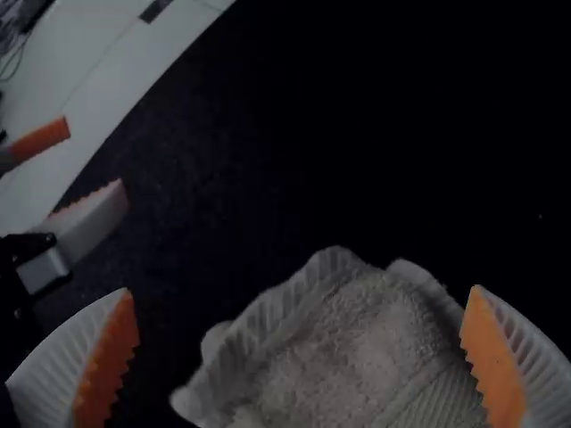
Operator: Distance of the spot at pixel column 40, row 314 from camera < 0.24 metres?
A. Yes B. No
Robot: B
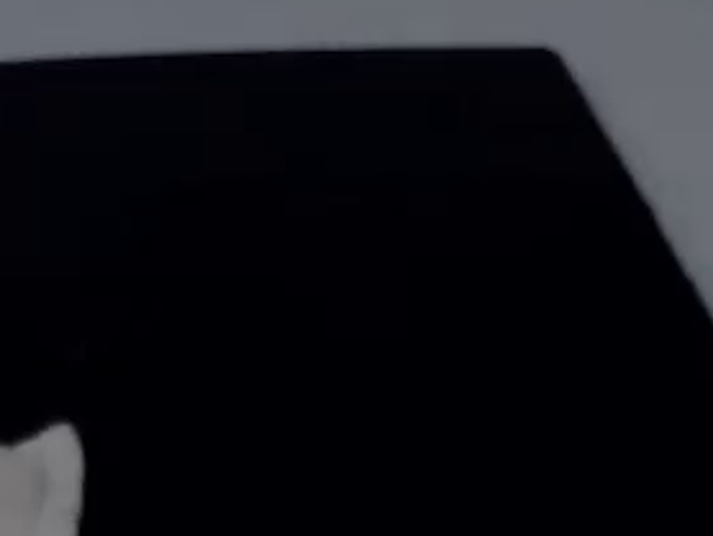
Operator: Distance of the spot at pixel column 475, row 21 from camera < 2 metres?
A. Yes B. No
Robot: A
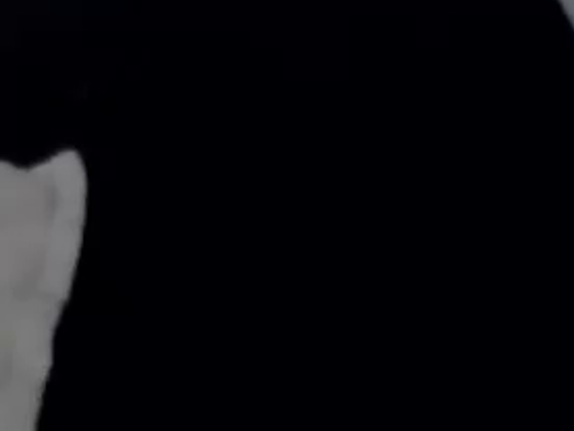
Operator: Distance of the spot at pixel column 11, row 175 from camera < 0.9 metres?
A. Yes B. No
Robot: A
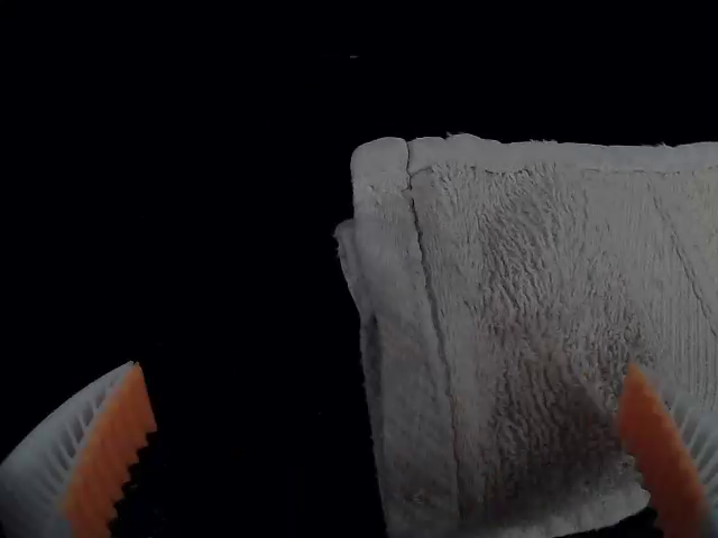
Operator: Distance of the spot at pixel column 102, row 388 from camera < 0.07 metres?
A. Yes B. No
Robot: B
